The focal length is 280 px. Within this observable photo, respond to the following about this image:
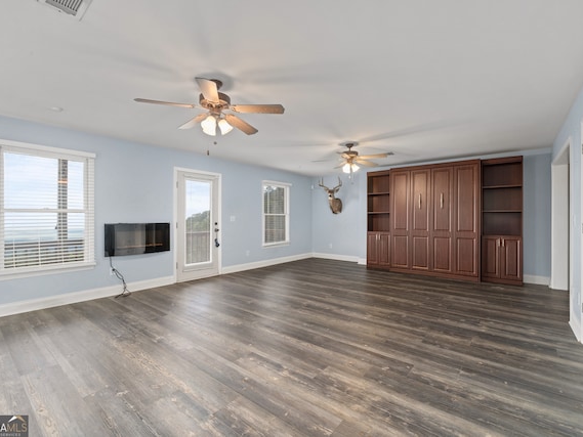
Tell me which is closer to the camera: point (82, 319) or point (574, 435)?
point (574, 435)

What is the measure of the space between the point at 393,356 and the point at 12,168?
5069 millimetres

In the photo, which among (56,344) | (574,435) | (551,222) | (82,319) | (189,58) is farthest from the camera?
(551,222)

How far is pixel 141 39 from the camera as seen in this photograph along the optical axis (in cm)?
203

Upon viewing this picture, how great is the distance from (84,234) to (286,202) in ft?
16.0

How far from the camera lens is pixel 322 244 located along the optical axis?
28.5 ft

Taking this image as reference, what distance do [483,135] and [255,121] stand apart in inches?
138

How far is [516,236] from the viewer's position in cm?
523

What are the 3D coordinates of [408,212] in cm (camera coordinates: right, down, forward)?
(261, -14, 629)

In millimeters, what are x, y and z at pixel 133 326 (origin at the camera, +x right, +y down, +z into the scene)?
(-1816, 1250, 3236)

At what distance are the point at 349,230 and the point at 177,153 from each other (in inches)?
196

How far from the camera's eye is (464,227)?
5.61 meters

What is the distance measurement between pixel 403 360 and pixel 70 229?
15.4 feet

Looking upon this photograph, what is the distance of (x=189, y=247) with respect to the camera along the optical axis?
5.66 metres

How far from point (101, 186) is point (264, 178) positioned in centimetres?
369

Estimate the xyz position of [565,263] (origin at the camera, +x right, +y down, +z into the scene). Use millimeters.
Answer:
(4646, 767, 4795)

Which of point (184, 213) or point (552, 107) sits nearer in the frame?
point (552, 107)

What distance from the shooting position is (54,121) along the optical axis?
3.77 meters

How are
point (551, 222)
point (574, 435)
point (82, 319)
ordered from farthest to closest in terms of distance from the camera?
1. point (551, 222)
2. point (82, 319)
3. point (574, 435)

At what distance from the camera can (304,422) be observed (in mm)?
1722

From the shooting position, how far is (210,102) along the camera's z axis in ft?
8.94

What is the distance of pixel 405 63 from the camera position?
2.36 metres
